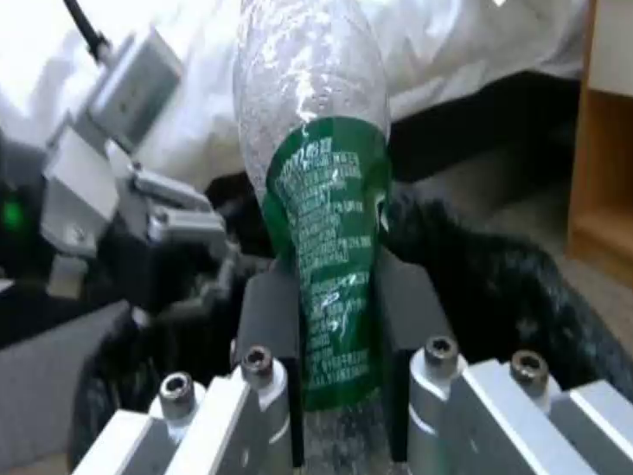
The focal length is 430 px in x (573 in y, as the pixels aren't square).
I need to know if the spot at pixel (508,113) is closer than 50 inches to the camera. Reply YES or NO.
YES.
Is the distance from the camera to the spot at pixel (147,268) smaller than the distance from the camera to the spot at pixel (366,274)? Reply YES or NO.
NO.
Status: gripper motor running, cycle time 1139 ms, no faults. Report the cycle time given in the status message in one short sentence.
The cycle time is 1139 ms.
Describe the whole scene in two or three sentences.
A gripper with dark fingers and silver metal parts holds a clear plastic bottle with a green label printed with white text. Beneath it is an opening lined with a black plastic bag. White fabric, a piece of wooden furniture and some grey mechanical parts are visible around it.
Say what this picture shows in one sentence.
A gripper is holding a clear plastic bottle with a green label above a black plastic bag lining.
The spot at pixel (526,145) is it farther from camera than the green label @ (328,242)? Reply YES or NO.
YES.
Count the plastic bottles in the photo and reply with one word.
One
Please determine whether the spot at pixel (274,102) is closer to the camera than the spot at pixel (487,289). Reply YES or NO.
YES.
